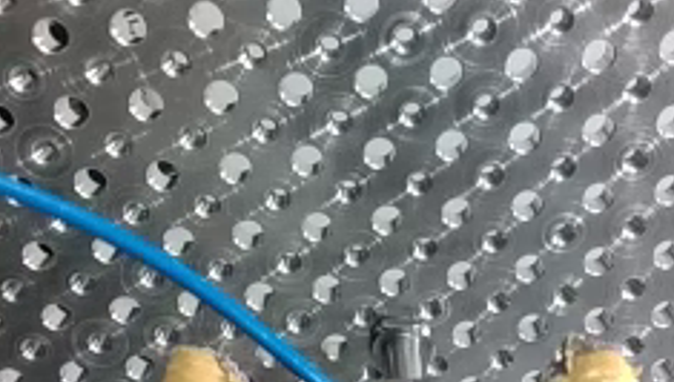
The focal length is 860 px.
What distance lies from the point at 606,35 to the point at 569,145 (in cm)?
3.0

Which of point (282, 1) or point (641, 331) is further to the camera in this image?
point (641, 331)

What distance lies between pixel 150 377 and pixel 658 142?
0.536 ft

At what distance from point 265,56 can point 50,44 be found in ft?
0.182

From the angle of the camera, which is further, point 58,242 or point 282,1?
point 58,242

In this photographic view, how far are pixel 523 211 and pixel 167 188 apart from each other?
3.91 inches

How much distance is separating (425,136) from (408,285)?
0.046 m

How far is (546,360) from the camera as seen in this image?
257 millimetres

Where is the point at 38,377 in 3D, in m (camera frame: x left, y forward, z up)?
(0.090, 0.265, -0.057)

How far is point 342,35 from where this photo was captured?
22.5 centimetres

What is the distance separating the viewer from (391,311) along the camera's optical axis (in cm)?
25.3

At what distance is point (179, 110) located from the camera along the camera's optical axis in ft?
0.766

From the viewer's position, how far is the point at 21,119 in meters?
0.236

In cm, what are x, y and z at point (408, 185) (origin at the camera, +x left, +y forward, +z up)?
(-2.0, 24.0, 0.2)

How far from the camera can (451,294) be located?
0.821 ft

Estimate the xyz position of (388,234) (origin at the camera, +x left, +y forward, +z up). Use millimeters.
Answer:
(-15, 244, -12)

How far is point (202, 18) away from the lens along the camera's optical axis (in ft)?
0.739

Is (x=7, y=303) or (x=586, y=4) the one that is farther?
(x=7, y=303)

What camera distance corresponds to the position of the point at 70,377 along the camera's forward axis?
0.872 ft

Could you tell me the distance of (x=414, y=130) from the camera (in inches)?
9.19

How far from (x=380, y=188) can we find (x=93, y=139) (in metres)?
0.078
